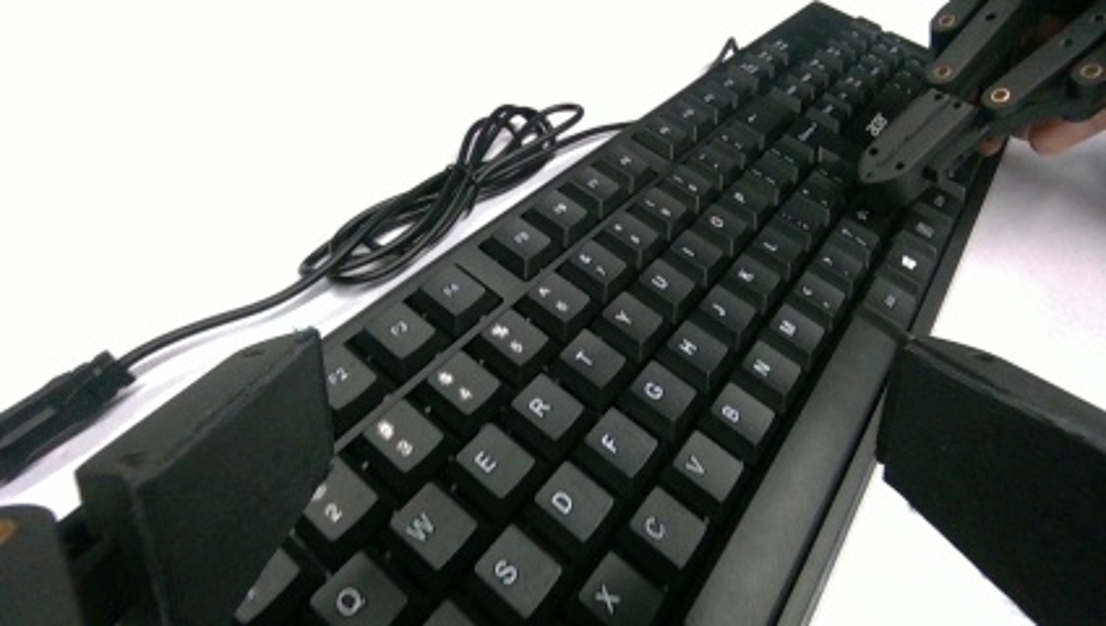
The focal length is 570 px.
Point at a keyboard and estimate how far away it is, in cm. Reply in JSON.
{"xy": [603, 389], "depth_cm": 14.4}
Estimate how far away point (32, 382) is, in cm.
14.5
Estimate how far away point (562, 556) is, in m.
0.12
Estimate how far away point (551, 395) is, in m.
0.14
